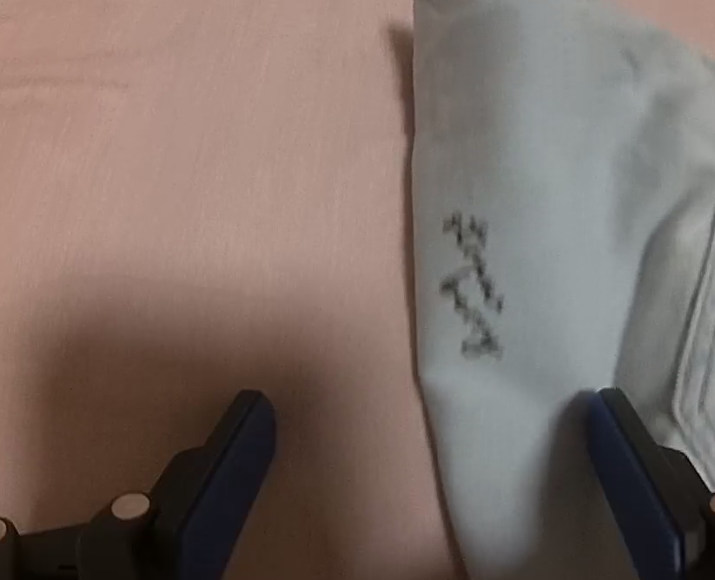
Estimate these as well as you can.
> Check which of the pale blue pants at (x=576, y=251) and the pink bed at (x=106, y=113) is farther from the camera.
pink bed
